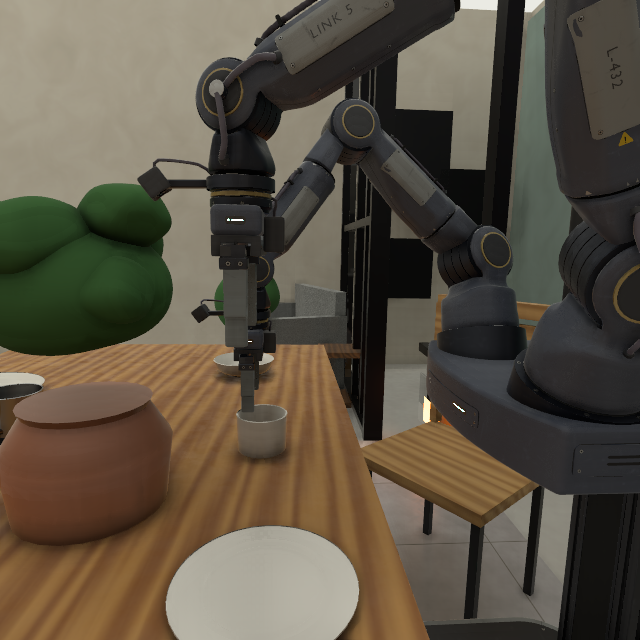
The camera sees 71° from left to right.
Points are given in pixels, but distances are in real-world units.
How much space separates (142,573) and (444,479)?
98.4 centimetres

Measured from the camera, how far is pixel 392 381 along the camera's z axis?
3.83 m

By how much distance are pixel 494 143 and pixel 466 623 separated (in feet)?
6.57

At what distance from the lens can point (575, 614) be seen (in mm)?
832

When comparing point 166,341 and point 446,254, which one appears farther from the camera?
point 166,341

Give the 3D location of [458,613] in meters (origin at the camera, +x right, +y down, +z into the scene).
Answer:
(0.425, 0.900, 1.379)

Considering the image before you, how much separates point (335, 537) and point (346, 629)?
0.14 metres

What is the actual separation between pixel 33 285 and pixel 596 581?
0.97 metres

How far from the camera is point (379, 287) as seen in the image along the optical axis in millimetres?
2495

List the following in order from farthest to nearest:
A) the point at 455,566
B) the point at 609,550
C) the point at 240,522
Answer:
the point at 455,566 → the point at 609,550 → the point at 240,522

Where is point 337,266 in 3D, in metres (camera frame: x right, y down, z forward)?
(0.164, -0.501, 4.209)

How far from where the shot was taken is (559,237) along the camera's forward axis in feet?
11.33

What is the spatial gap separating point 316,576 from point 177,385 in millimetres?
783

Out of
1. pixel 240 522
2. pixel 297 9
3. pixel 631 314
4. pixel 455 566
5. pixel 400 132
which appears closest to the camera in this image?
pixel 297 9

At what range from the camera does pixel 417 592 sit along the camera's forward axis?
57.49 inches

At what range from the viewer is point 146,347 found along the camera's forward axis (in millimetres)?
1605

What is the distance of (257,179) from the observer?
43.6cm

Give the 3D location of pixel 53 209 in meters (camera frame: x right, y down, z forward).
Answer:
(-0.297, -0.123, 0.500)

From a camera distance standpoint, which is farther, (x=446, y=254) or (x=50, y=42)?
(x=50, y=42)

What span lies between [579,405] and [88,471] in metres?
0.57

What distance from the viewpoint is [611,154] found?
396 mm

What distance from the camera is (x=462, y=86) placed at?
4.03 m
